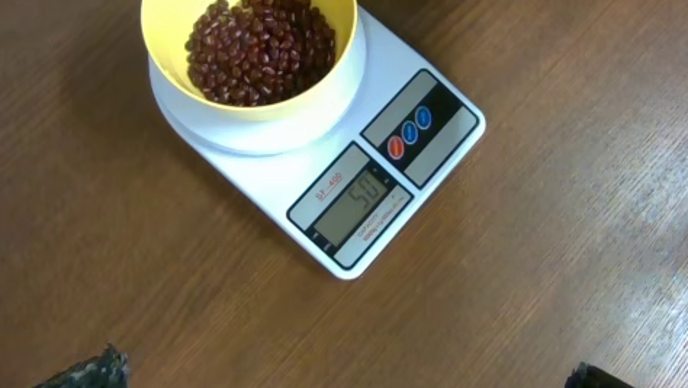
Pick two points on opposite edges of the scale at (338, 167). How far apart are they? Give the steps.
Actual size ≈ 15.1 cm
Opposite edges: (238, 187), (383, 26)
Size in pixels = √((383 - 238)² + (187 - 26)²) = 217 px
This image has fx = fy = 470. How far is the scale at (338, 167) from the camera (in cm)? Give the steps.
Depth = focal length × actual size / size in pixels = 470 × 15.1 / 217 = 32.7 cm
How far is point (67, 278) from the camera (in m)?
0.309
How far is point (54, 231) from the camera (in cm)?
31.5
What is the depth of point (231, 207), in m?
0.324
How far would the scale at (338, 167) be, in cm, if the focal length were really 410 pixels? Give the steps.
Depth = focal length × actual size / size in pixels = 410 × 15.1 / 217 = 28.5 cm
